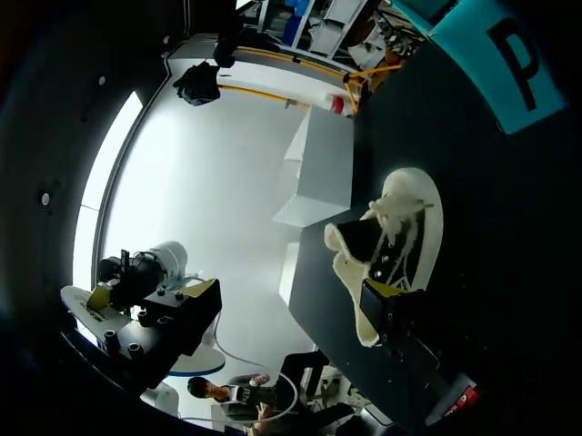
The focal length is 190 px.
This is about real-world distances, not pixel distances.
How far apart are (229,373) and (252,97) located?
286.5cm

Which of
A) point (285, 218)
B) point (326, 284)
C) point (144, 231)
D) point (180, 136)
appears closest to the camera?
point (326, 284)

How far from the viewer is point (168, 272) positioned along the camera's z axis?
13.59 inches

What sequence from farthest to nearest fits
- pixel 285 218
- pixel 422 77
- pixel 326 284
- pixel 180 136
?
pixel 180 136 → pixel 285 218 → pixel 326 284 → pixel 422 77

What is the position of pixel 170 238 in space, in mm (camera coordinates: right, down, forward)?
(-1054, 194, 1414)

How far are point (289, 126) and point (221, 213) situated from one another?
3.543ft

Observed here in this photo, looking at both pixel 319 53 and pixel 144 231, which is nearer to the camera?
pixel 144 231

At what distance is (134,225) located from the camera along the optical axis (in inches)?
52.44

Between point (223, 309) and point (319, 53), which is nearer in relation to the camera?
point (223, 309)

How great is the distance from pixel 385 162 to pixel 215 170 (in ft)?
5.09

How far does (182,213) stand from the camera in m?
1.47

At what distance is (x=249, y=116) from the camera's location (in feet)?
5.66

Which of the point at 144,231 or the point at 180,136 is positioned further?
the point at 180,136

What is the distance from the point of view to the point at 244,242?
1.57 m

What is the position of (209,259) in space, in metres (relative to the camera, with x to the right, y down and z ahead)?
(-0.693, 0.362, 1.476)

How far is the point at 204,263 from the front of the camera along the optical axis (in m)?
1.46

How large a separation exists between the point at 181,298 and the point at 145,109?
2.39 metres

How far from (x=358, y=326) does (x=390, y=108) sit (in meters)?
0.43

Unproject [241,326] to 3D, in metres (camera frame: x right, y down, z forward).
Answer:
(-0.448, 0.972, 1.445)

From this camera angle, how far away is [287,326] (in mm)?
1554

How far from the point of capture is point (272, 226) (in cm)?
164.7

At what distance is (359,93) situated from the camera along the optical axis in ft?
5.81

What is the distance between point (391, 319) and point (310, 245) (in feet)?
1.98
